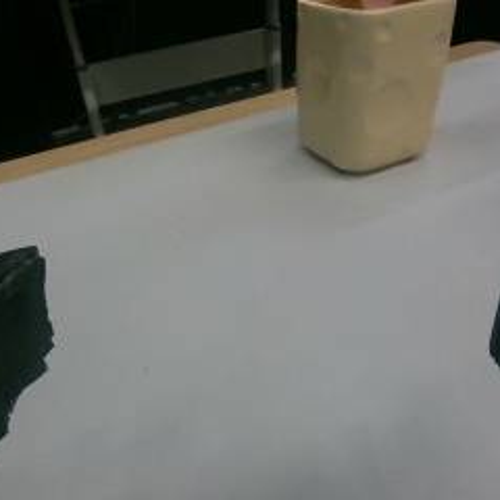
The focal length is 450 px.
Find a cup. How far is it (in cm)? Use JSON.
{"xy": [371, 51], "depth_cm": 27.5}
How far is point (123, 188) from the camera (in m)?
0.35
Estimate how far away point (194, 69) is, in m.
1.75
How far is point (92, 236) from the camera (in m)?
0.30
